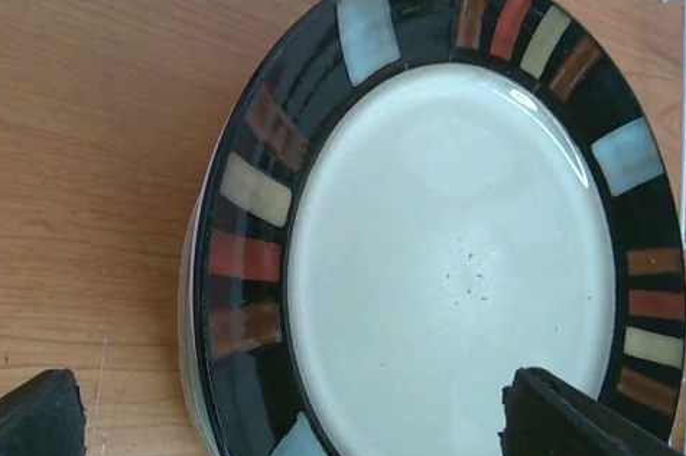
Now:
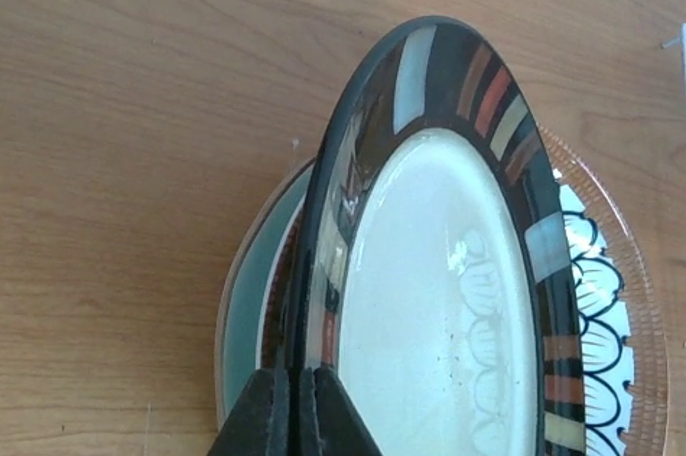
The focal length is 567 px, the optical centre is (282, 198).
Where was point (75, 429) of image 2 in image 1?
[21, 362]
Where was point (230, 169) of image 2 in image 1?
[205, 87]
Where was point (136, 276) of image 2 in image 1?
[95, 197]
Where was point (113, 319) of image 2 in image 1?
[67, 243]
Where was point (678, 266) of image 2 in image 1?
hidden
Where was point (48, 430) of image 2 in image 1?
out of view
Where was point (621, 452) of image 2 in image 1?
hidden
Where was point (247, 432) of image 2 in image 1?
on the gripper
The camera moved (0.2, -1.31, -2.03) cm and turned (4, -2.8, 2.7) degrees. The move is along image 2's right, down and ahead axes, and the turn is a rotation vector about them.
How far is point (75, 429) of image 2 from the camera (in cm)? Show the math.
Match in image 1: (21, 362)
Lens distortion: small
Corrected for the turn = (21, 362) rotated by (-4, 2.8, -2.7) degrees = (57, 414)
Parallax in x = 57 - 75 = -18 px
Pixels from centre = 57 - 282 = -225 px
Depth = (focal length * move right - pixels from centre * move ahead) / parallax = (567 * 0.2 - (-225) * (-2.03)) / (-18) = (113.4 - 456.75) / (-18) = -343.35 / (-18) = 19.1 cm
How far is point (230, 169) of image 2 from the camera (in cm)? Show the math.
Match in image 1: (205, 87)
Lens distortion: small
Corrected for the turn = (205, 87) rotated by (-4, 2.8, -2.7) degrees = (230, 131)
Parallax in y = 131 - 169 = -38 px
Pixels from centre = 131 - 198 = -67 px
Depth = (focal length * move down - pixels from centre * move ahead) / parallax = (567 * (-1.31) - (-67) * (-2.03)) / (-38) = (-742.77 - 136.01) / (-38) = -878.78 / (-38) = 23.1 cm
